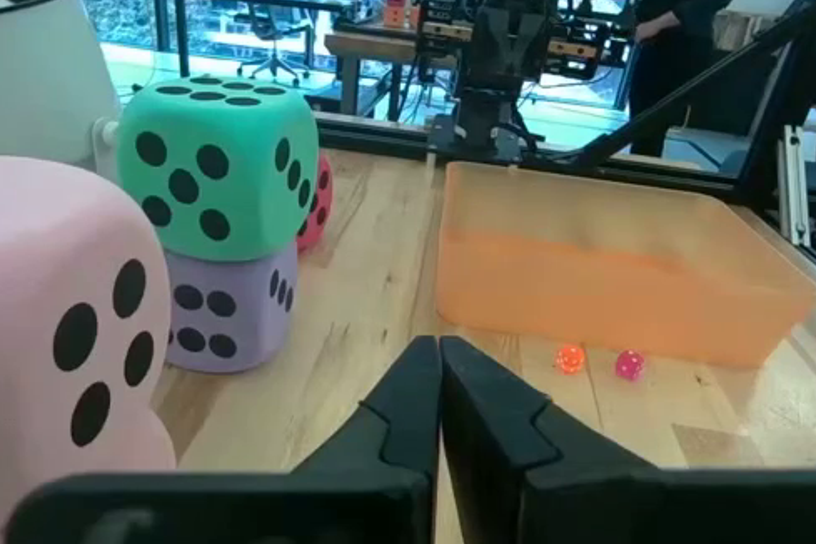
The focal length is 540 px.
What's the teal cube at (217, 141)'s width? Answer: Somewhere near 0.101 m.
What's the distance between the teal cube at (217, 141) and the small dice at (629, 359)? Answer: It comes to 0.290 m.
What's the camera depth reading for the small dice at (629, 359)? Answer: I'd estimate 0.359 m.
Guess how far the teal cube at (217, 141) is from the lens. Answer: The teal cube at (217, 141) sits about 0.246 m away.
